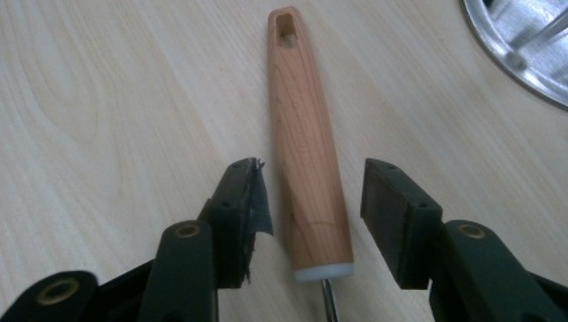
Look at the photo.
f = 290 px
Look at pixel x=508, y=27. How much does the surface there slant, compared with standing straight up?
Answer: 88 degrees
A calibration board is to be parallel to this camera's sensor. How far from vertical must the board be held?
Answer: 74 degrees
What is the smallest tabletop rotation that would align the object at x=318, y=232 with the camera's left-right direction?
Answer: 84 degrees
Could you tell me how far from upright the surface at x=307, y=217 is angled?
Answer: 74 degrees
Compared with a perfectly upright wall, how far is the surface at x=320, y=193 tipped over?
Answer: 82 degrees
